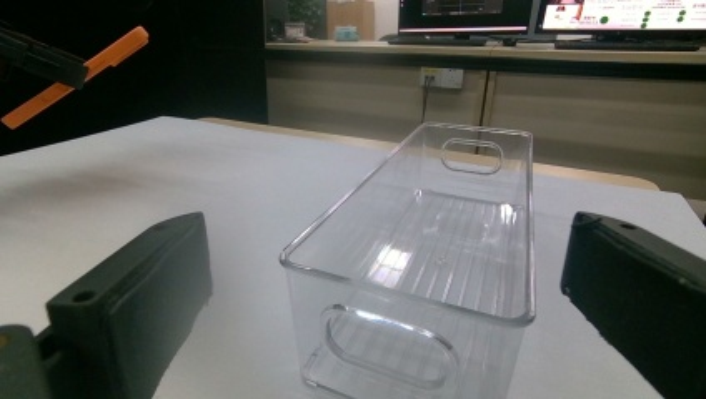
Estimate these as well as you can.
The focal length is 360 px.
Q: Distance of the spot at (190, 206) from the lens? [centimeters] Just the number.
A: 35.6
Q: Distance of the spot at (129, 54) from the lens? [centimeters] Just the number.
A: 35.9
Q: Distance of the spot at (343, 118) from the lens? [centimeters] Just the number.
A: 173.2
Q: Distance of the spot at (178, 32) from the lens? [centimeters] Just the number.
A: 148.0
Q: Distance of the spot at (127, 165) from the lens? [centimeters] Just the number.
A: 46.2
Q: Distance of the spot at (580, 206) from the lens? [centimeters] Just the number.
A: 35.2
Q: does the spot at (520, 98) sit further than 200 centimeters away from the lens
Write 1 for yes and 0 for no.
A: 0
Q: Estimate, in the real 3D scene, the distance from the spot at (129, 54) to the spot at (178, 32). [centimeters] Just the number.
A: 133.8
